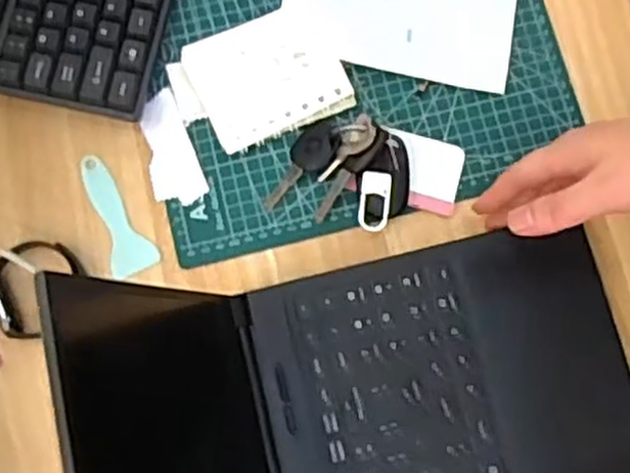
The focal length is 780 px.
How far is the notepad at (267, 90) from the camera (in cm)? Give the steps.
Endpoints: (200, 105), (334, 52)
True size ≈ 10.2 cm
Size in pixels = √((334 − 200)² + (105 − 52)²) = 144 px
Distance from the camera = focal length × true size ÷ size in pixels = 780 × 10.2 ÷ 144 = 55.2 cm
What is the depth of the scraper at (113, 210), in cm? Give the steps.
Endpoints: (94, 156), (134, 279)
True size ≈ 8.9 cm
Size in pixels = √((134 − 94)² + (279 − 156)²) = 129 px
Distance from the camera = focal length × true size ÷ size in pixels = 780 × 8.9 ÷ 129 = 53.8 cm
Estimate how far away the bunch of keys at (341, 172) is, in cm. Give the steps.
Endpoints: (266, 200), (409, 199)
True size ≈ 9.8 cm
Size in pixels = √((409 − 266)² + (200 − 199)²) = 143 px
Distance from the camera = focal length × true size ÷ size in pixels = 780 × 9.8 ÷ 143 = 53.5 cm
